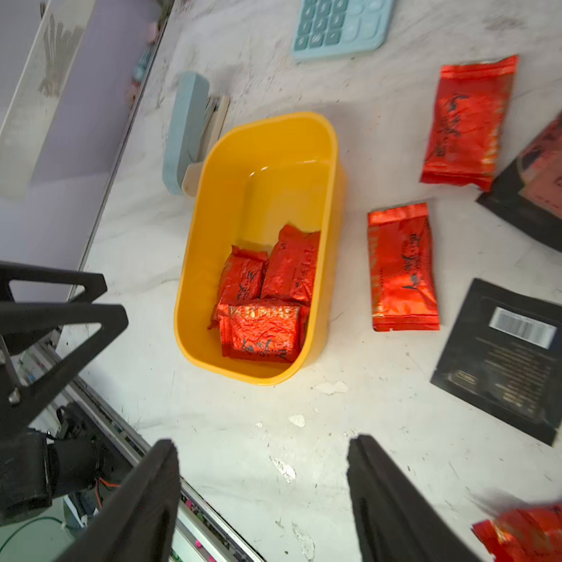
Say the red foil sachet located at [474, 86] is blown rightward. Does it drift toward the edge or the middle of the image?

the edge

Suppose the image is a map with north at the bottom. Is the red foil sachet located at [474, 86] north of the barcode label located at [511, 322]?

no

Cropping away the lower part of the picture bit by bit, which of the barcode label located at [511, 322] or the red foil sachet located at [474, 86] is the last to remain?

the red foil sachet

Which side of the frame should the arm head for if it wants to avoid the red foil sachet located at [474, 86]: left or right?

left

